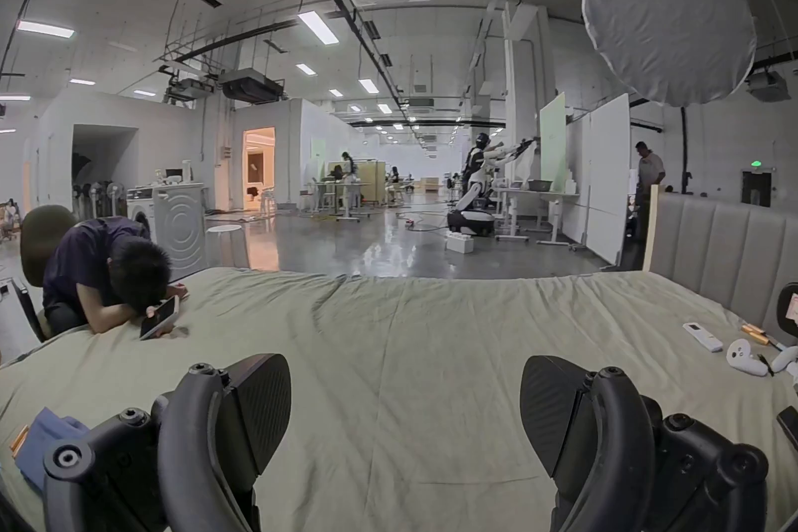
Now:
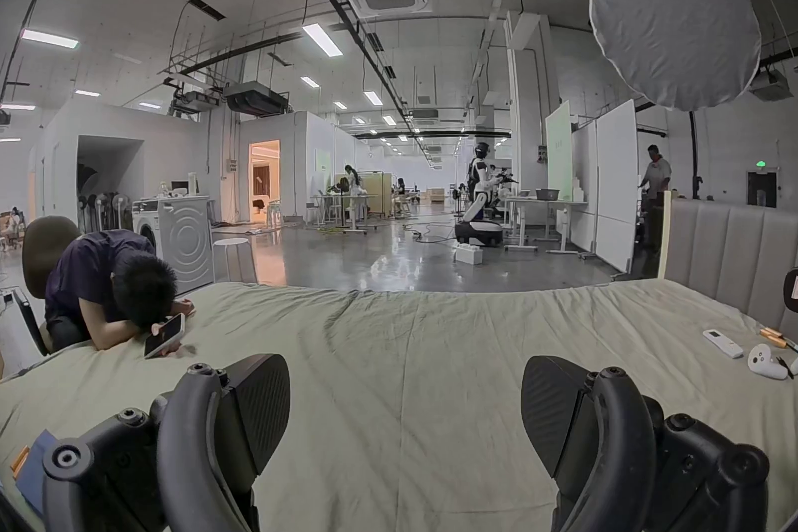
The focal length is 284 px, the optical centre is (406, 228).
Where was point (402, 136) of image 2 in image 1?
[398, 125]
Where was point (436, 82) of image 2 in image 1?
[433, 71]
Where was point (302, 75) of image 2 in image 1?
[298, 62]
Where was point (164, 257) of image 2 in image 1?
[159, 243]
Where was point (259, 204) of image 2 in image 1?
[253, 191]
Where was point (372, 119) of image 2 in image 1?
[368, 107]
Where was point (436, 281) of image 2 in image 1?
[428, 269]
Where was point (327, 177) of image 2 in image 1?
[322, 164]
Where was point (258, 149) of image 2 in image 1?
[253, 137]
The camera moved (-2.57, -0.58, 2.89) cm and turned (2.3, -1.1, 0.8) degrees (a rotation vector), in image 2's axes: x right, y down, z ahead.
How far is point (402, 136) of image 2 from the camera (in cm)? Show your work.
Same point in image 1: (398, 125)
Lens distortion: small
With the camera's turn undone = (398, 125) rotated by (-2.3, 1.1, -0.8) degrees = (402, 138)
Parallax in y = 138 − 136 = 2 px, too small to triangulate
Depth by eye ≈ 716.4 cm
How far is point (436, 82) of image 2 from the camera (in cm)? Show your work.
Same point in image 1: (433, 71)
Lens distortion: too large to triangulate
Depth by eye ≈ 727.0 cm
